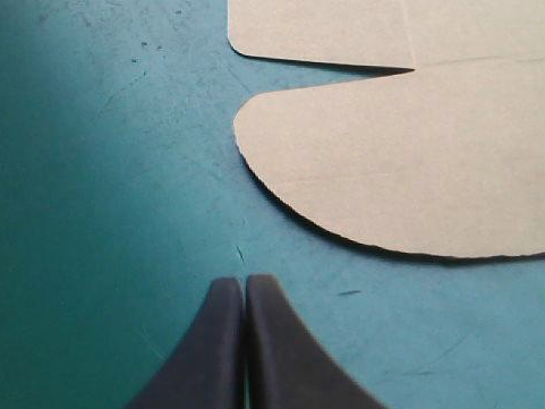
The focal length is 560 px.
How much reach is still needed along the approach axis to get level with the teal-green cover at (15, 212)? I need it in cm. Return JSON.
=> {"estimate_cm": 17}
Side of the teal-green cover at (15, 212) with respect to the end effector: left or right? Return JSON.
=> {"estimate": "left"}
